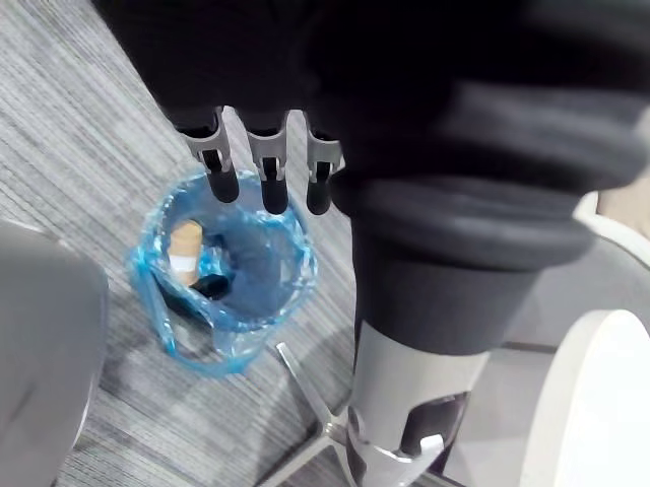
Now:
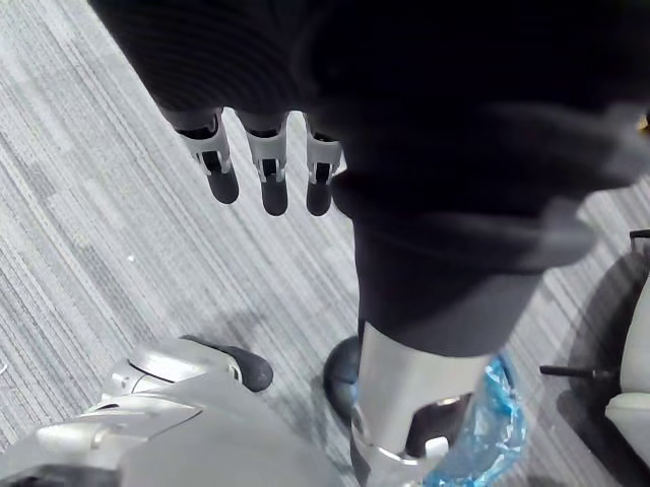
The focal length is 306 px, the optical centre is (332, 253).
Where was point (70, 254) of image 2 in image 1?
out of view
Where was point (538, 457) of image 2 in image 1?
hidden
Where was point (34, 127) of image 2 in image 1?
out of view
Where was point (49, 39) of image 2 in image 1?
out of view
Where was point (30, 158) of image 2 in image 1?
out of view
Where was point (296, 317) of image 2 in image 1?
[81, 203]
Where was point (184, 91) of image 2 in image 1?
on the gripper
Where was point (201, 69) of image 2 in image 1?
on the gripper
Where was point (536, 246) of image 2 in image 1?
on the gripper
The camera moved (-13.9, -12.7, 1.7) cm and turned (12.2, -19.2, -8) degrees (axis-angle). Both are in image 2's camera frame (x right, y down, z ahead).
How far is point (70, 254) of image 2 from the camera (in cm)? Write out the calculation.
Same point in image 1: out of view, so can't triangulate
Depth ~ 50.1 cm
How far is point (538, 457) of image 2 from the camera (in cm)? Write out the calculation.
Same point in image 1: hidden, so can't triangulate
Depth ~ 69.0 cm
